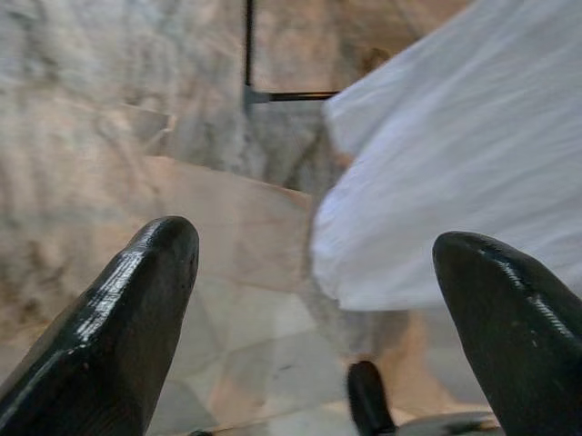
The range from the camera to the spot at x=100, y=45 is 79.4cm.
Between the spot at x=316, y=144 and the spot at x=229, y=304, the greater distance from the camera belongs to the spot at x=316, y=144.
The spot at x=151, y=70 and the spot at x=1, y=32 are 30.9cm apart.
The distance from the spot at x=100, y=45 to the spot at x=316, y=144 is 51.8cm.
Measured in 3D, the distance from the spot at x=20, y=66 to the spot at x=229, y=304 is 65.5cm.
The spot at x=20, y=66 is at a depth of 75.6cm.
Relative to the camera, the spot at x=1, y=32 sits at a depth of 76.7cm.
